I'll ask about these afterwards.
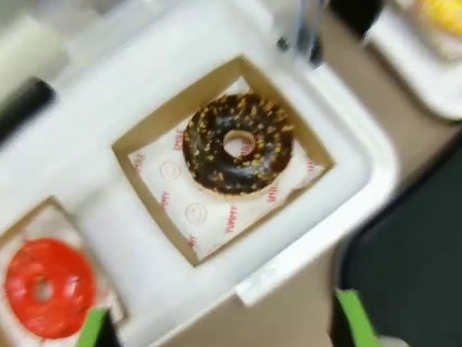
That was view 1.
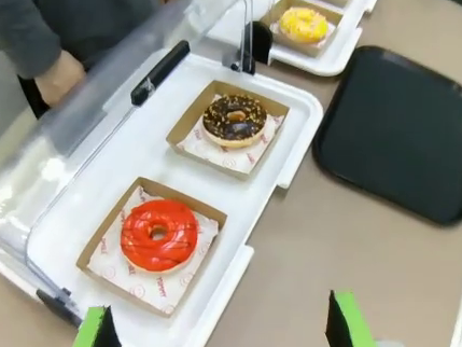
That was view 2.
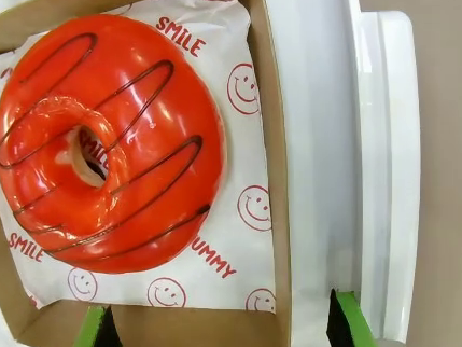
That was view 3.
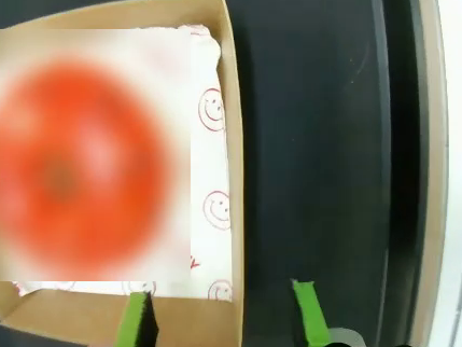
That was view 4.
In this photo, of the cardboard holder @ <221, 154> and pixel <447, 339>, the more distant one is pixel <447, 339>.
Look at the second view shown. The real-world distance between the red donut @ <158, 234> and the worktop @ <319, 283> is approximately 20.5 cm.
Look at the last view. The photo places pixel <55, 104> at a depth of 15.5 cm.
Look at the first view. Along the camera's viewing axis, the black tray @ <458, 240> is 32.1 cm out.
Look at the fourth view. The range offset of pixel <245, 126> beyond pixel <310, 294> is 4.2 cm.
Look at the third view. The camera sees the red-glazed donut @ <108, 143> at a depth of 11.7 cm.
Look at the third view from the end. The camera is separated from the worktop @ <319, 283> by 45.4 cm.
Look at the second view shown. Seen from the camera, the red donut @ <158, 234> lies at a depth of 46.6 cm.
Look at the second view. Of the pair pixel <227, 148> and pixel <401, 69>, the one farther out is pixel <401, 69>.
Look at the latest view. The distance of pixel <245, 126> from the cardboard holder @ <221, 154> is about 1.7 cm.
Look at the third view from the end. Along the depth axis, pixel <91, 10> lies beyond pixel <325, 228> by 15.0 cm.
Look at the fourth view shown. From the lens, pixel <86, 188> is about 15.8 cm away.
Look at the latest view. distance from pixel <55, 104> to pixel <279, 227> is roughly 11.5 cm
